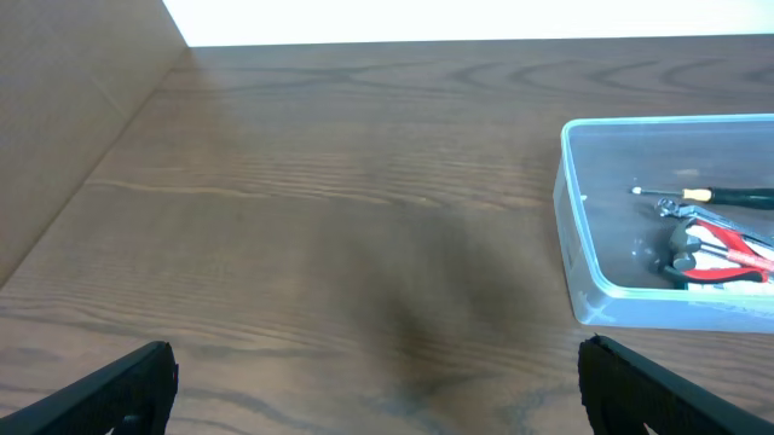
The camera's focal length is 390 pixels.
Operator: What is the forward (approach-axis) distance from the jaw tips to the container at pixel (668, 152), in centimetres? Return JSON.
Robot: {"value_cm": 31.8}
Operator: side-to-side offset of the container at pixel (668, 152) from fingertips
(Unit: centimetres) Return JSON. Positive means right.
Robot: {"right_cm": 28.5}
